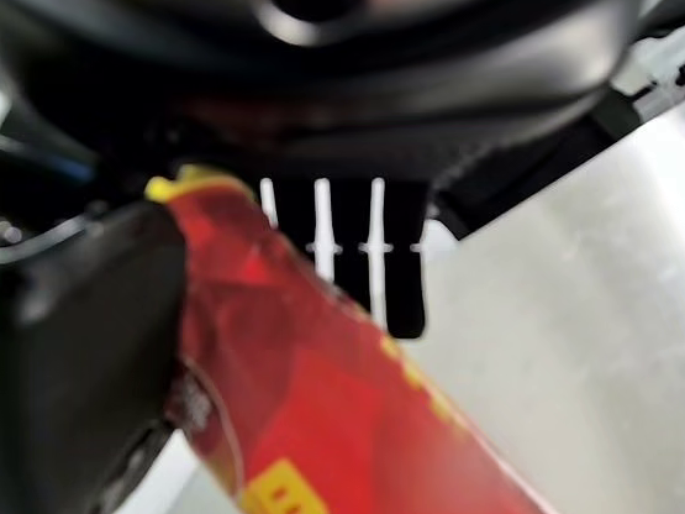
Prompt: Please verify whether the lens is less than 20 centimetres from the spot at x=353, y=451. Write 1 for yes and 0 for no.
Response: 1

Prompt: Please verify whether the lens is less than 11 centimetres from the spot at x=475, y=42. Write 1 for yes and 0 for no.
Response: 1

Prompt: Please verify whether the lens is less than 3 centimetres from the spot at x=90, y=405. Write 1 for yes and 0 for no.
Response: 0

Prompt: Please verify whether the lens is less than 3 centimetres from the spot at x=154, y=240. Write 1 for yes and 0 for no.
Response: 0

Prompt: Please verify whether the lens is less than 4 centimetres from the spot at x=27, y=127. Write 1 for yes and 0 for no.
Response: 0

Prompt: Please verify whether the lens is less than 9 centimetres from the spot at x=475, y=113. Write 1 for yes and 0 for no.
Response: 1

